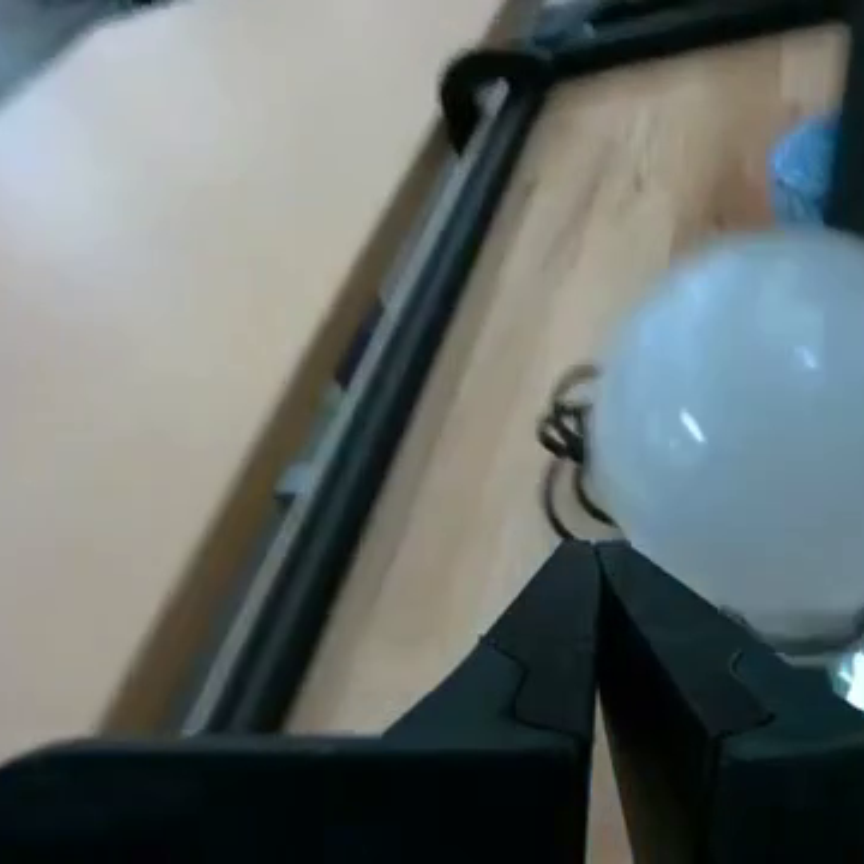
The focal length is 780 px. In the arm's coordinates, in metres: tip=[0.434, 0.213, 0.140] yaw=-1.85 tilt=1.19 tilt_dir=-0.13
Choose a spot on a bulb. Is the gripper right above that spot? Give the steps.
Bulb: at (793, 433)
Spot straight below the gripper: below the image
Offset right in the image ≈ 0.032 m
Offset up in the image ≈ 0.019 m
Image right, in the arm's axes = (cos(yaw), sin(yaw)) = (cos(-1.85), sin(-1.85)) = (-0.276, -0.961)
Image up, in the arm's axes = (-sin(yaw), cos(yaw)) = (0.961, -0.276)
Move = offset right × image right + offset up × image up = 0.032 × (-0.276, -0.961) + 0.019 × (0.961, -0.276) = (0.009, -0.036) m
Goal = tip + move = (0.434, 0.213) + (0.009, -0.036) = (0.443, 0.177) m
Length of the move = √(0.009² + (-0.036)²) = 0.037 m
Lined up (within 0.02 m)? 0.037 ≥ 0.02, so no
